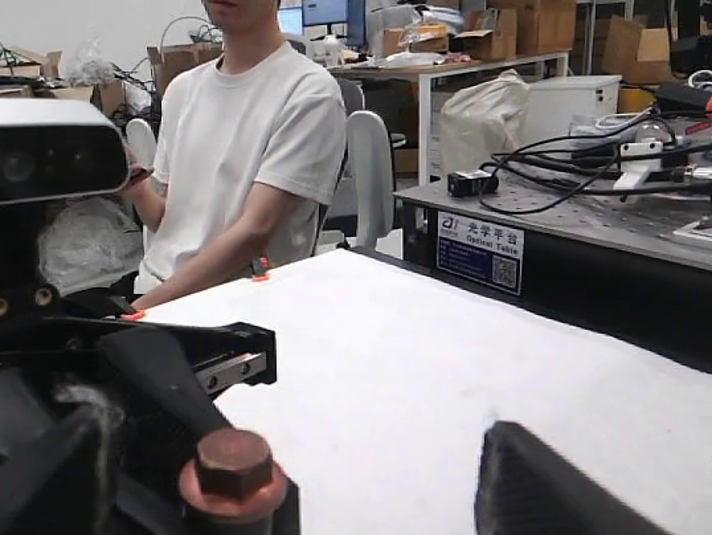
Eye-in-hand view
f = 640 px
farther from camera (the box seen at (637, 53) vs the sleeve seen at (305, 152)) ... box
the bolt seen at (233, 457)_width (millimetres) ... 14
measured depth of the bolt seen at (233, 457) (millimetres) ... 121
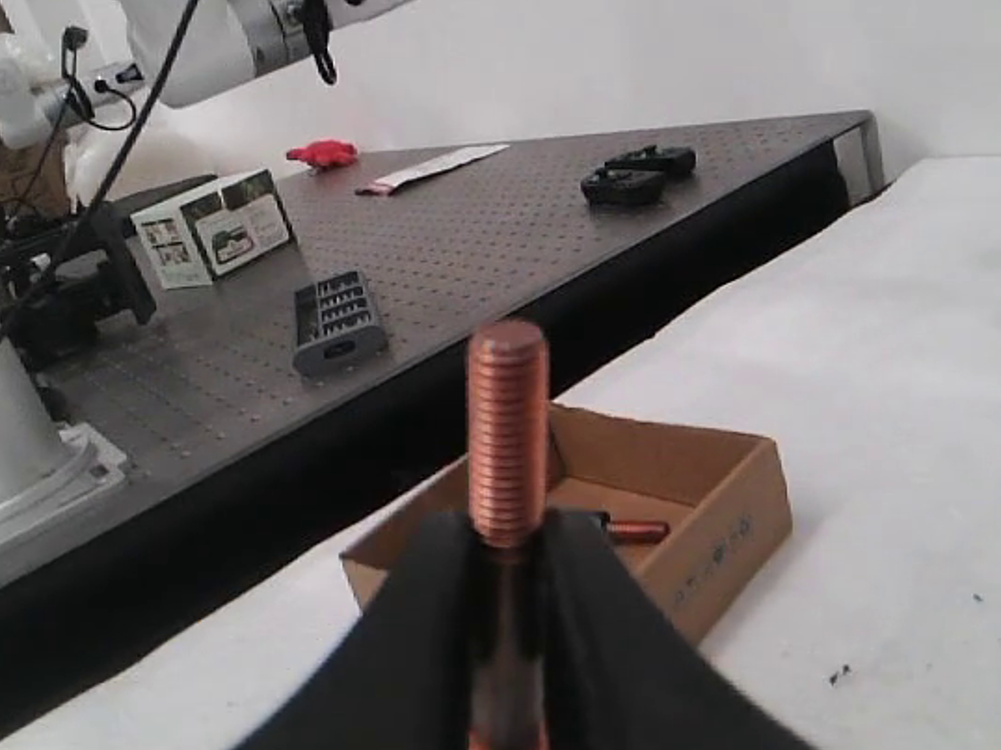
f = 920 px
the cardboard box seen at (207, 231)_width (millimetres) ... 99
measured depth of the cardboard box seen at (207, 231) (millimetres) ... 1056
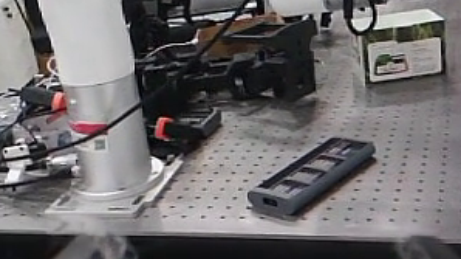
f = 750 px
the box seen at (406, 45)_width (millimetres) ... 147
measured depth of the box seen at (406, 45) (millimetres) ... 1264
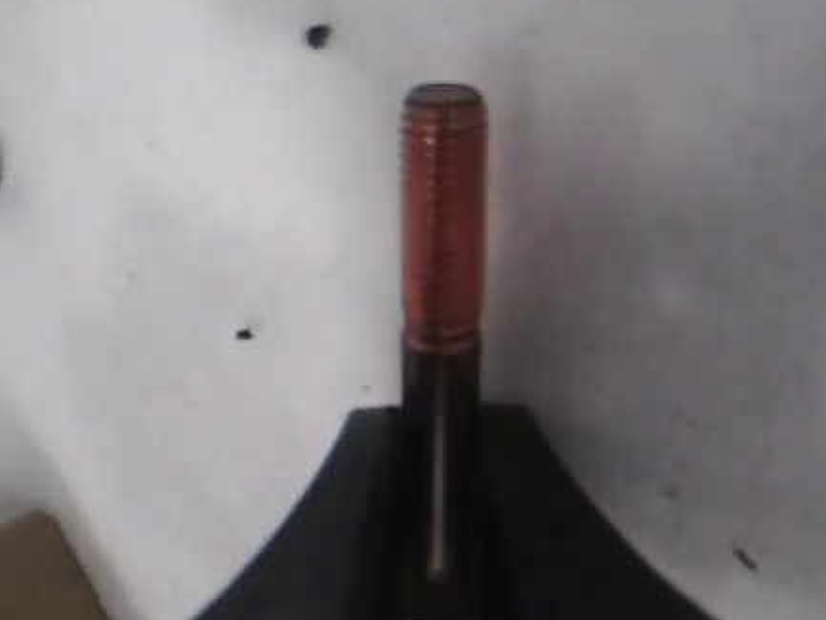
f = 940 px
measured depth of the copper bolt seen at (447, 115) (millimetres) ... 97
